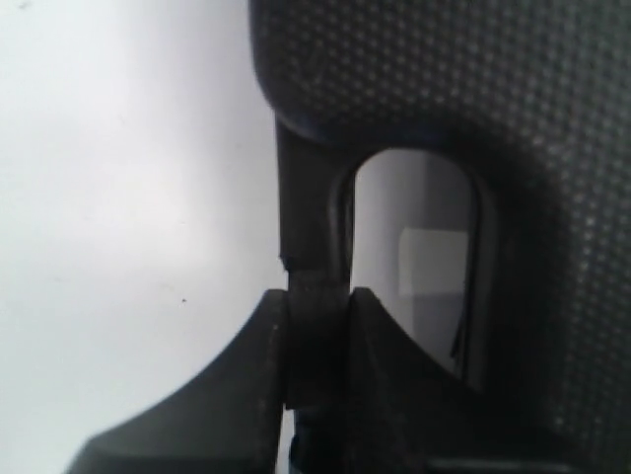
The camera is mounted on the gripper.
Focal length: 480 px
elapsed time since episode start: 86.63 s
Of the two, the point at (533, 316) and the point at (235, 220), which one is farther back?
point at (235, 220)
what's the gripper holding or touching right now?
The dark jaws look closed around part of a black piece beside the rounded opening, though it's too dark to be certain.
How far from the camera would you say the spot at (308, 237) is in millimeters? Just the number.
100
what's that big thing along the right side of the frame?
It's a black object with a dimpled, mesh-like texture, but I can't tell exactly what it is.
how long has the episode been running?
The episode has been running for 86.63 s.
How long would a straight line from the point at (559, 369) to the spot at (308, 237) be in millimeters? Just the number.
50
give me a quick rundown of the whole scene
It's a blurry close-up with a dark gripper coming in from the bottom over a plain whitish surface. A black textured object with a rounded opening fills most of the right side, and a small pale rectangular patch shows through the opening.
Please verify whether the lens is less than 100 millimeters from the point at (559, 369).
Yep
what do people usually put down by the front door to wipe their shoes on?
A doormat
